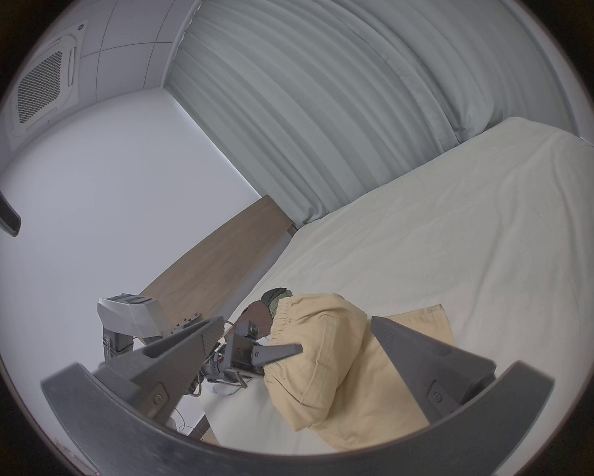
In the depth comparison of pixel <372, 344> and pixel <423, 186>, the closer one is pixel <372, 344>.
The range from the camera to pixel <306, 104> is 917 mm.
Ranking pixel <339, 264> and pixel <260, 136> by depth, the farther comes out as pixel <260, 136>.
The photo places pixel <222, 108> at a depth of 1147 mm.
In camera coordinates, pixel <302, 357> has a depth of 178 mm.
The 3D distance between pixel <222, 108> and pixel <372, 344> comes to 1851 mm.
